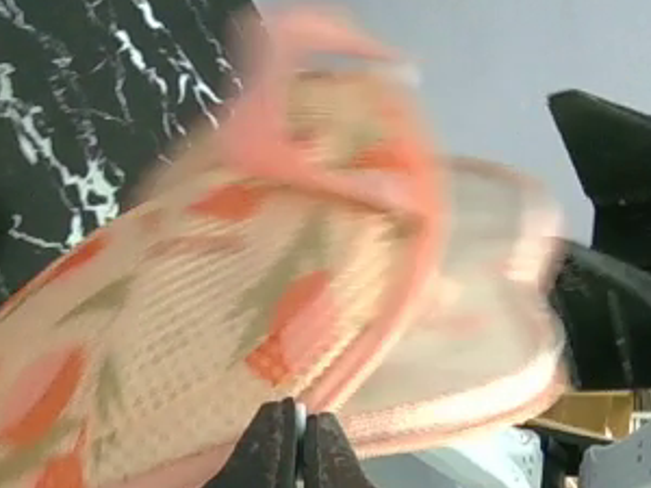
### How far is pixel (98,120) from me, looking through this camera?
(A) 35 centimeters
(B) 24 centimeters
(C) 51 centimeters
(C) 51 centimeters

### How far is pixel (74,196) from me, looking through this camera?
(A) 48 centimeters
(B) 94 centimeters
(C) 25 centimeters
(A) 48 centimeters

### How far is the laundry bag at (237,306) from me, looking through this camera?
(A) 20 centimeters
(B) 64 centimeters
(C) 43 centimeters
(D) 29 centimeters
(A) 20 centimeters

### How far is pixel (482,3) from me, looking through this camera?
(A) 104 centimeters
(B) 69 centimeters
(C) 46 centimeters
(B) 69 centimeters

### How far is pixel (639,202) from me, looking through this camera?
(A) 23 centimeters
(B) 40 centimeters
(B) 40 centimeters

### How far is pixel (68,79) from me, looking through this camera?
(A) 133 centimeters
(B) 80 centimeters
(C) 49 centimeters
(C) 49 centimeters

### In the actual world, the laundry bag at (237,306) is how far from pixel (68,79)?
(A) 23 centimeters
(B) 33 centimeters
(B) 33 centimeters

### Depth difference? pixel (565,22) vs. pixel (202,270).
(A) 48 centimeters
(B) 78 centimeters
(C) 127 centimeters
(A) 48 centimeters

